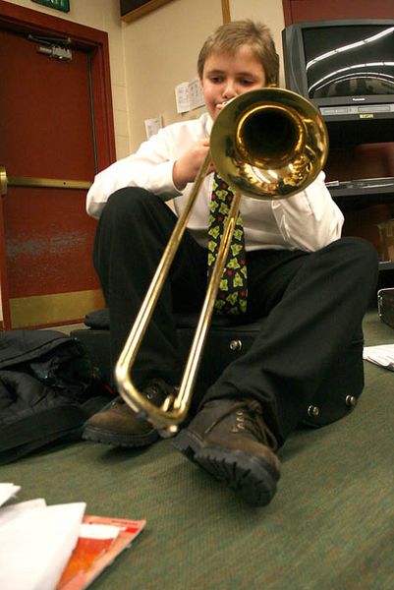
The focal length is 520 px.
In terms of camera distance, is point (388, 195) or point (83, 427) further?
point (388, 195)

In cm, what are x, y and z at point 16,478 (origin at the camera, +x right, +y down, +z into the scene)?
(-31, 32, 89)

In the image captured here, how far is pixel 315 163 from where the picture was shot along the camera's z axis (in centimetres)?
88

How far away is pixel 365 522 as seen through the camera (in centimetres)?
68

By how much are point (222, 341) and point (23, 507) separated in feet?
1.71

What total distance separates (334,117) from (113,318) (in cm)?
176

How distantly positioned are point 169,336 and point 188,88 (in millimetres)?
2420

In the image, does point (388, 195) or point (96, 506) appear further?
point (388, 195)

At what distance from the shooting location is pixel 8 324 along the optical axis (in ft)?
9.08

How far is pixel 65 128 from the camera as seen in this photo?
322cm

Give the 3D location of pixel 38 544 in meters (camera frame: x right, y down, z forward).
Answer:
(-0.18, 0.29, 0.60)

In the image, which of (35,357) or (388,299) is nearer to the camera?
(35,357)

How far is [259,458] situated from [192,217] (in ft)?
2.39

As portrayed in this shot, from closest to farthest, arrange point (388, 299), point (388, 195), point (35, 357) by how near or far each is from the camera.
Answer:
point (35, 357)
point (388, 299)
point (388, 195)

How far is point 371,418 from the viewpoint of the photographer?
1.07 metres

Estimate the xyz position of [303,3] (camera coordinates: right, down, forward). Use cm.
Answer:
(55, -152, 268)

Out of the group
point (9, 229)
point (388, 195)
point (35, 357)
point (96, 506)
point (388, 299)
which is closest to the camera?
point (96, 506)

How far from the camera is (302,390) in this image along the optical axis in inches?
33.6

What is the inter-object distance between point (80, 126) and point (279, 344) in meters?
2.84

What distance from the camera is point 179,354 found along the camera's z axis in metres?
1.11

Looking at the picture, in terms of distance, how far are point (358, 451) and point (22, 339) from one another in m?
0.83

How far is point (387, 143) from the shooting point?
2801 millimetres

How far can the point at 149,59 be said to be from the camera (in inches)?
131
